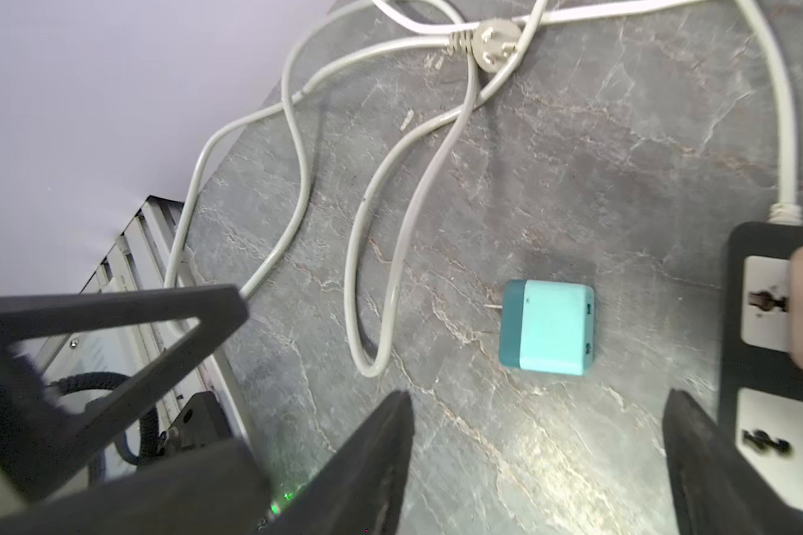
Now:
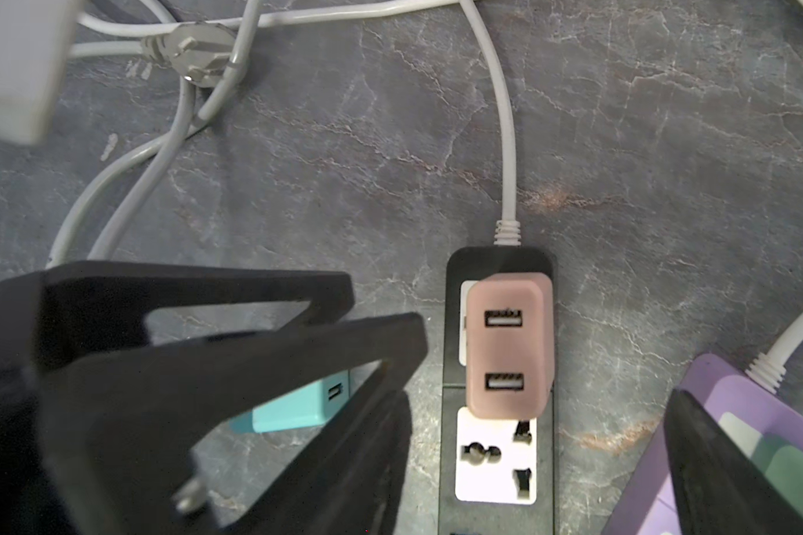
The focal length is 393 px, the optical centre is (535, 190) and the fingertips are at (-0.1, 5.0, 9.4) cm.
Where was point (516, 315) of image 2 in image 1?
out of view
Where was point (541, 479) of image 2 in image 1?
out of view
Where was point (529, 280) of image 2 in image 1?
out of view
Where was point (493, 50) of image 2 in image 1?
[771, 36]
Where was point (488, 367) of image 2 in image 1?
out of view
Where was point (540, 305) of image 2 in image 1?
out of view
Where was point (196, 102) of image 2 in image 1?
[478, 84]
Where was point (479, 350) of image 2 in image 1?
out of view
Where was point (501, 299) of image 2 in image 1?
out of view
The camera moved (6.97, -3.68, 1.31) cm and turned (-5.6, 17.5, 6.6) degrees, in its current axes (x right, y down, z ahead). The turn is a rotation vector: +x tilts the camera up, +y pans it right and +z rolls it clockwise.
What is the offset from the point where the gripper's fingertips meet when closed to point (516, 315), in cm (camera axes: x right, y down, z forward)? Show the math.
Match in image 1: out of view, so can't triangulate
Depth by eye: about 12.8 cm
Right of the camera: about -0.6 cm
Down from the camera: about 3.8 cm
From the fingertips = (right, down, depth) - fingertips = (-0.6, 3.8, 12.8) - (-0.1, 5.0, 9.4) = (-0.5, -1.2, 3.4) cm
Between the fingers? no
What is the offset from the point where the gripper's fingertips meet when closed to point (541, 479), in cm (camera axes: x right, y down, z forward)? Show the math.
Match in image 1: out of view, so can't triangulate
Depth by eye: about 16.2 cm
Right of the camera: about 0.2 cm
Down from the camera: about 11.2 cm
From the fingertips = (right, down, depth) - fingertips = (0.2, 11.2, 16.2) - (-0.1, 5.0, 9.4) = (0.3, 6.2, 6.8) cm
Between the fingers? no
